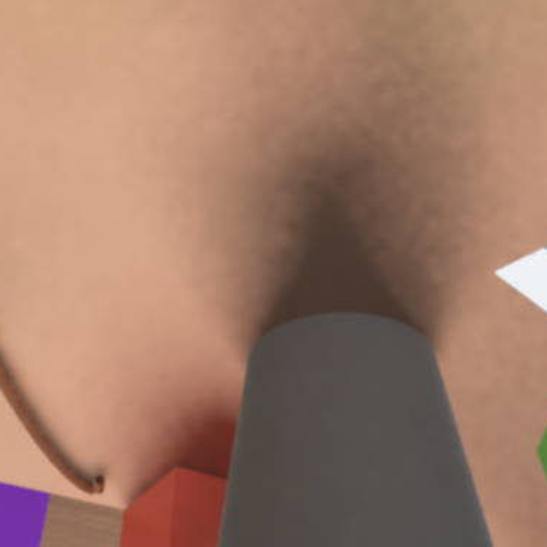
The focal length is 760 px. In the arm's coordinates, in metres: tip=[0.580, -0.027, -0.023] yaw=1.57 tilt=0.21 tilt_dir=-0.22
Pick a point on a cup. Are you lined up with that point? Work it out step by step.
Cup: at (351, 477)
Going straight down, the gripper lands at: (259, 185)
Error right in the picture ≈ 0.023 m
Error up in the picture ≈ -0.042 m
Picture right, in the arm's axes = (cos(yaw), sin(yaw)) = (cos(1.57), sin(1.57)) = (0.001, 1.000)
Picture up, in the arm's axes = (-sin(yaw), cos(yaw)) = (-1.000, 0.001)
Move = error right × picture right + error up × picture up = 0.023 × (0.001, 1.000) + (-0.042) × (-1.000, 0.001) = (0.042, 0.023) m
Goal = tip + move = (0.580, -0.027) + (0.042, 0.023) = (0.622, -0.004) m
Distance to move = √(0.042² + 0.023²) = 0.048 m
Lined up (within 0.02 m)? 0.048 ≥ 0.02, so no
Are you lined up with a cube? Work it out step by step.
Cube: at (170, 541)
Going straight down, the gripper lands at: (259, 185)
Error right in the picture ≈ -0.021 m
Error up in the picture ≈ -0.152 m
Picture right, in the arm's axes = (cos(yaw), sin(yaw)) = (cos(1.57), sin(1.57)) = (0.001, 1.000)
Picture up, in the arm's axes = (-sin(yaw), cos(yaw)) = (-1.000, 0.001)
Move = error right × picture right + error up × picture up = -0.021 × (0.001, 1.000) + (-0.152) × (-1.000, 0.001) = (0.152, -0.021) m
Goal = tip + move = (0.580, -0.027) + (0.152, -0.021) = (0.732, -0.048) m
Distance to move = √(0.152² + (-0.021)²) = 0.153 m
Lined up (within 0.02 m)? 0.153 ≥ 0.02, so no
